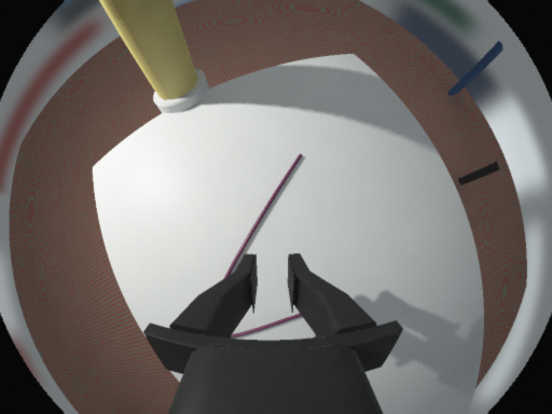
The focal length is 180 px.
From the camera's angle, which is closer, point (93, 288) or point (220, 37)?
point (93, 288)

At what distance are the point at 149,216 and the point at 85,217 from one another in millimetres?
1434

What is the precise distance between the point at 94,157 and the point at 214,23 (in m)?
2.025

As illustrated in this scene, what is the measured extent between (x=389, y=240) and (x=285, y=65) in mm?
321

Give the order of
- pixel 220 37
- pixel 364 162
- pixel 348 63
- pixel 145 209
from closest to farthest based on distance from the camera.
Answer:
1. pixel 145 209
2. pixel 364 162
3. pixel 348 63
4. pixel 220 37

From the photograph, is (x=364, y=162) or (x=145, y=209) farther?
(x=364, y=162)

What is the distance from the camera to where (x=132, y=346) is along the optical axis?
70.4cm

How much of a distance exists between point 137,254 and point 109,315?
1314mm

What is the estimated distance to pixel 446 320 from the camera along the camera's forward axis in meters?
0.180

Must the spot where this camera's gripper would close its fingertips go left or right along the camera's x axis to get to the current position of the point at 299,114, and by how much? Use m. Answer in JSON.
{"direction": "right", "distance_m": 0.034}

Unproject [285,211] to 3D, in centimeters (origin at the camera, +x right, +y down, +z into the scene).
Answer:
(1.0, 0.5, 20.3)

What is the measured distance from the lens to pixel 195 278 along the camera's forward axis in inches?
7.18

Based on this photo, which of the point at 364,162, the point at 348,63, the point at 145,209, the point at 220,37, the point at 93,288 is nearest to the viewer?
the point at 145,209

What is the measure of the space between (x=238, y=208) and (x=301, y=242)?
0.078 m

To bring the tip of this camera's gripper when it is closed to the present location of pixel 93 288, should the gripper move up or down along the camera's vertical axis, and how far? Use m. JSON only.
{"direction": "down", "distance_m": 0.546}

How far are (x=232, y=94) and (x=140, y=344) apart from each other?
55.95 inches

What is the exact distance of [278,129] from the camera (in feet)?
0.731

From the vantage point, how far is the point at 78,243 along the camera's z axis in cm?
80.2

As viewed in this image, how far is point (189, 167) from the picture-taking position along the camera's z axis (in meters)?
0.207

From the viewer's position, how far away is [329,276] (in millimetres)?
191

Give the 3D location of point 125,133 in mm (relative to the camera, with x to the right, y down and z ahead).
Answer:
(-1147, -563, 989)

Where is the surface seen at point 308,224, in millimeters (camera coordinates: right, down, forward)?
(37, 20, 201)

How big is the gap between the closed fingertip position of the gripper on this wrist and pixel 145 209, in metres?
0.186

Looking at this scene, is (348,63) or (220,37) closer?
(348,63)

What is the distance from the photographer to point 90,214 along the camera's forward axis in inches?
33.70

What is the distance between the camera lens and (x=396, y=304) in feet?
0.612

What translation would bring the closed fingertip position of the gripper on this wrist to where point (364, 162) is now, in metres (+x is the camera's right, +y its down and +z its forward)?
(0.121, -0.100, 0.107)
